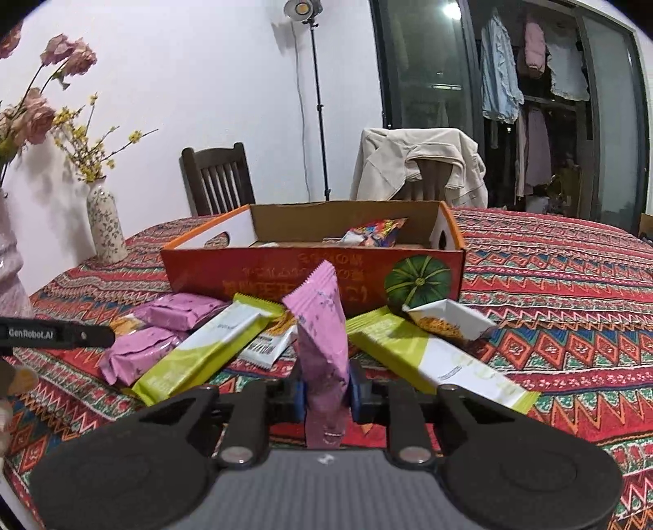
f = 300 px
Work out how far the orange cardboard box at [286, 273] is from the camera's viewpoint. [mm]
Maybe 283 millimetres.

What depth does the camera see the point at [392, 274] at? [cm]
25 centimetres from the camera.

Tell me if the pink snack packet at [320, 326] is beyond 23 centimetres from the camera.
No.

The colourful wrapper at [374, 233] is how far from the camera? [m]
Approximately 0.38 metres.

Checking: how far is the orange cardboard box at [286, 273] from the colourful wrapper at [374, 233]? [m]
Looks like 0.15 metres.

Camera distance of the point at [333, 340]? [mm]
105 millimetres or so.

